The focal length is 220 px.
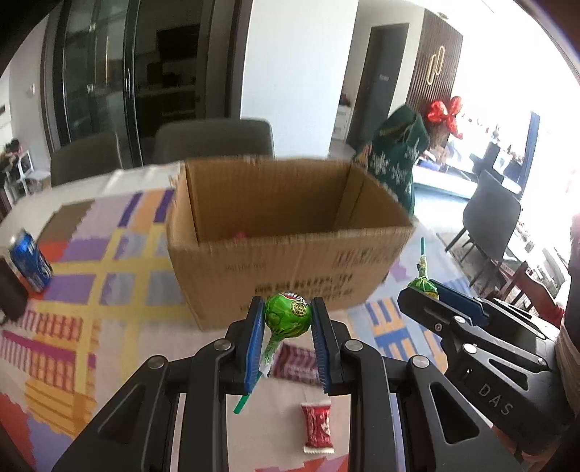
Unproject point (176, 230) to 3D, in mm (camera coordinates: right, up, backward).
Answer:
(-93, 14, -171)

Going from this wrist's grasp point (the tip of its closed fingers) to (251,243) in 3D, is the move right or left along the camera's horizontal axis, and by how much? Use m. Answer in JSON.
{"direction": "left", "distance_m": 0.025}

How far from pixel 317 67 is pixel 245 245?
1.335 metres

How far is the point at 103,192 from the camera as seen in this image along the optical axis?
0.429 meters

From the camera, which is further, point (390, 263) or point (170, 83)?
point (170, 83)

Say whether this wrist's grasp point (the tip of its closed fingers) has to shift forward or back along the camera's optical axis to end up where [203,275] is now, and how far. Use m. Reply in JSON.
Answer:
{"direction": "forward", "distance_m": 0.034}

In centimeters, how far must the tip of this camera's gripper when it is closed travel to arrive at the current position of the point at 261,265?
5.2

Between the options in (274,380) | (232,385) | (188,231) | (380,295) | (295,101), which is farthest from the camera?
(295,101)

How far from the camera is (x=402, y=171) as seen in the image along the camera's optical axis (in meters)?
0.351

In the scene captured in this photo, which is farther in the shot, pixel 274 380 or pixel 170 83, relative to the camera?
pixel 170 83

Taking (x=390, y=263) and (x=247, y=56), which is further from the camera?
(x=247, y=56)

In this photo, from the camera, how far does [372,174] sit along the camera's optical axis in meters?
0.361

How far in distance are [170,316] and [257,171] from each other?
0.217 m

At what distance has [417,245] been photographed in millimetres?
417

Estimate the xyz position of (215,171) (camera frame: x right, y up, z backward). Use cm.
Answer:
(-8.6, 9.1, -25.0)

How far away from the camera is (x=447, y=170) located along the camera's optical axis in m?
2.171

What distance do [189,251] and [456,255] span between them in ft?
6.929

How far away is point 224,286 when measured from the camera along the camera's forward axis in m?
0.183

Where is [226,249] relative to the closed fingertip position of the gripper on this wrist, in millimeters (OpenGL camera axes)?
(-42, 33, -21)

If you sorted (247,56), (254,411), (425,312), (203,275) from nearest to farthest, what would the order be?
(425,312) → (203,275) → (254,411) → (247,56)

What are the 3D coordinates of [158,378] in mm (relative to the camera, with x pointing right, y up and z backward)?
(-43, -44, -56)

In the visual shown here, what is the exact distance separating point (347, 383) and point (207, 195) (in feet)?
0.869

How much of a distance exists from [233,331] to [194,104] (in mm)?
3356

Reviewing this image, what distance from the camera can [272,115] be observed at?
3.808 feet

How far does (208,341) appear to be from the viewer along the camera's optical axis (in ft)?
0.778

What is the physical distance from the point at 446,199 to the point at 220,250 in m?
3.151

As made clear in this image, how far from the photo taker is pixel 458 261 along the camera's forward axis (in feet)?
4.905
